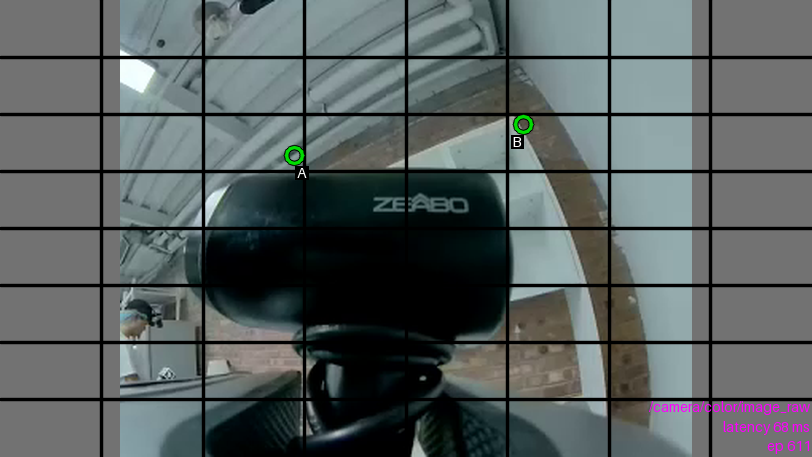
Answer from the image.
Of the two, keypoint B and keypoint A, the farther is keypoint A.
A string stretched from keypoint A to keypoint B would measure 5.0 feet.
